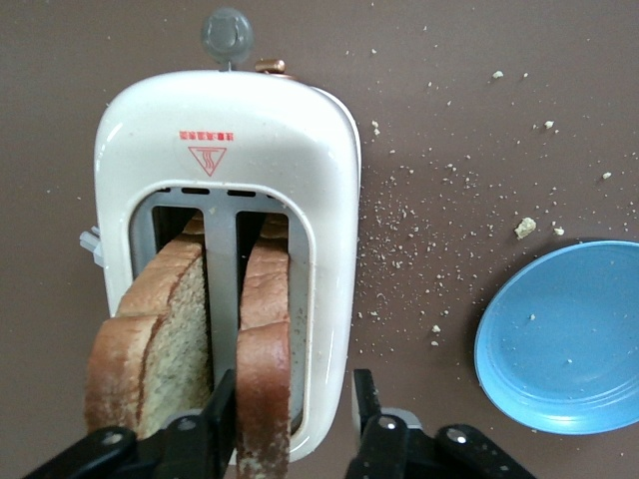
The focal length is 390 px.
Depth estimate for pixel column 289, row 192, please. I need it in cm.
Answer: around 17.4 centimeters
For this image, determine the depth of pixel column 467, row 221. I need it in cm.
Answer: around 33.6 centimeters
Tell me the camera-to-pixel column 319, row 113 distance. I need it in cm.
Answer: around 17.3 centimeters
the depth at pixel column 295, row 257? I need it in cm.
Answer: around 18.6 centimeters
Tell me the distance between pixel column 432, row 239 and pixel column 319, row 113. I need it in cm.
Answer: around 20.4 centimeters
